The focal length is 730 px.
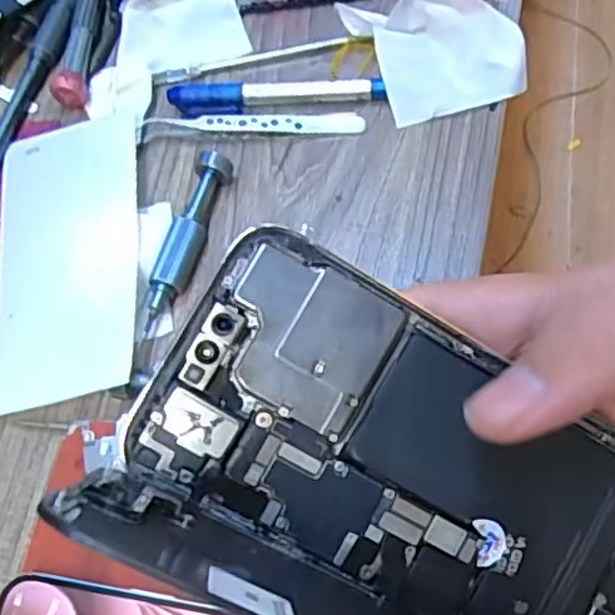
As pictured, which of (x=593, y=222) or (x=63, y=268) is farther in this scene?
(x=593, y=222)

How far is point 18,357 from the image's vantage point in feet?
1.149

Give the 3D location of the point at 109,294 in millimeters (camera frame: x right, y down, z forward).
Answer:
(-91, -4, 356)

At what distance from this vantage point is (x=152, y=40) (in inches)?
16.93

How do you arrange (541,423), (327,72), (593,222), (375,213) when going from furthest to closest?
1. (593,222)
2. (327,72)
3. (375,213)
4. (541,423)

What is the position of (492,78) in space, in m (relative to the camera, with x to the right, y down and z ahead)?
(0.097, -0.116, 0.387)

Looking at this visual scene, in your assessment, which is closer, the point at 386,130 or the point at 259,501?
the point at 259,501

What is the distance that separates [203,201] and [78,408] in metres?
0.116

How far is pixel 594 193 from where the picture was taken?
118.5 cm

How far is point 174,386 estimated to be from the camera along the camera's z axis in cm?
17.7

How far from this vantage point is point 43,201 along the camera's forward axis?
1.277 feet

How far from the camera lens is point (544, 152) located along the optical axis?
121.3 cm

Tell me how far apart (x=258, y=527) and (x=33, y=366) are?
205 millimetres

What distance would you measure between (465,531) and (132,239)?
0.788ft

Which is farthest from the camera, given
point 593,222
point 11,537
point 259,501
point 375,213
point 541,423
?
point 593,222

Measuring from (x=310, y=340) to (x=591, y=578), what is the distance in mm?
96

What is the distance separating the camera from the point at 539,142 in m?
1.219

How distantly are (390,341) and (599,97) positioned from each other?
4.065 feet

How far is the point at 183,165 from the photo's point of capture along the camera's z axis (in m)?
0.396

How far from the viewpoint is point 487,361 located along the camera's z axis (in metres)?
0.183

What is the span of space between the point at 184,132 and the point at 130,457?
0.255 m

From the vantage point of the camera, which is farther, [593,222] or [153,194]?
[593,222]

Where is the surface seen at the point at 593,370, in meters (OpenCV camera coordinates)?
(0.062, 0.014, 0.151)
